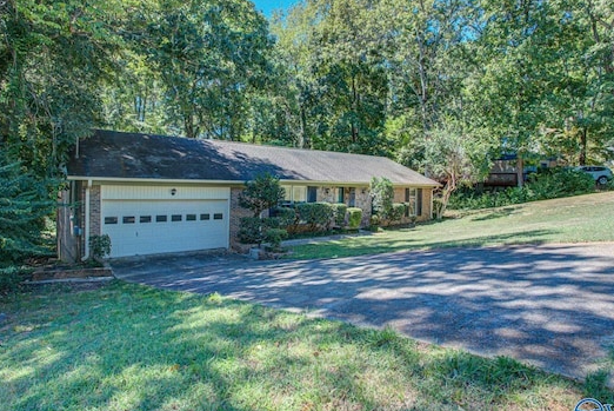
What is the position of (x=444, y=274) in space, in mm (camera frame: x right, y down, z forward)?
(2235, 1120, 6095)

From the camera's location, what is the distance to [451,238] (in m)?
12.3

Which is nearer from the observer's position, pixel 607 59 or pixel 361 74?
pixel 607 59

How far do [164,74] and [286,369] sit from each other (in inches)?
391

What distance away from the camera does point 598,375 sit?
2.59m

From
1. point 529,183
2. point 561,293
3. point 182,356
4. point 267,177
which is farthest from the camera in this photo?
point 529,183

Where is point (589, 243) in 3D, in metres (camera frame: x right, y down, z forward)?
(6.08, 0.80, 7.96)

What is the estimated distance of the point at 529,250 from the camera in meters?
8.01

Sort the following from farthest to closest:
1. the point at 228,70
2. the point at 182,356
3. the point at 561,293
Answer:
the point at 228,70, the point at 561,293, the point at 182,356

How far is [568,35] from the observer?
21486mm

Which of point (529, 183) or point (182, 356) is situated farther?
point (529, 183)

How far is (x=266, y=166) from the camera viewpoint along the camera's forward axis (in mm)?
15670

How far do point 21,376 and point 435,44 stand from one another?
2721 cm

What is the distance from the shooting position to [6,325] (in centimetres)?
543

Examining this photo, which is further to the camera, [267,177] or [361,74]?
[361,74]

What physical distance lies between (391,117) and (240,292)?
24045 millimetres

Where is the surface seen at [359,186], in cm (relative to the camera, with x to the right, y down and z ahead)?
(257, -95, 1818)

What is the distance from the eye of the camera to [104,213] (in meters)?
10.9

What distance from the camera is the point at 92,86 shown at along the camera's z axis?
11236 millimetres

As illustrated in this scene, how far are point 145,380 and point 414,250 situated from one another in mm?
8357

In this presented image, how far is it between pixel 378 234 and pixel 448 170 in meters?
6.57

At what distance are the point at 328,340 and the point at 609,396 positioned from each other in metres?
2.02

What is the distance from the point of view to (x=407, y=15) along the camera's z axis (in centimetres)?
2349
